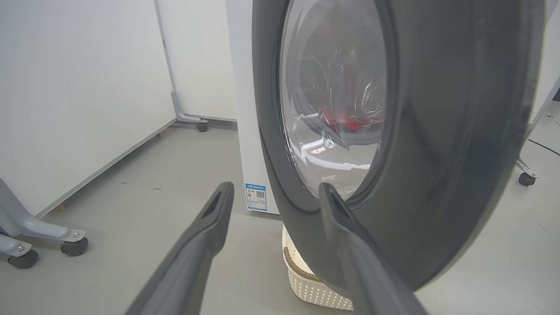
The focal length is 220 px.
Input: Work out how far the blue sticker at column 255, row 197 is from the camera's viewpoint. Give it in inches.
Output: 25.4 in.
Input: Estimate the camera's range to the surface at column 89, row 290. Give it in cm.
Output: 47.9 cm.
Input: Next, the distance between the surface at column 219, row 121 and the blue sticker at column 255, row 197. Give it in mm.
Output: 702 mm.
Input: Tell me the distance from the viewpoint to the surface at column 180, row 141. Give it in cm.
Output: 111.7 cm.
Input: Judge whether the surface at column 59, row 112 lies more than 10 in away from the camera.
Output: Yes.
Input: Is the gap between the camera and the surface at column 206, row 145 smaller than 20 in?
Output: No.
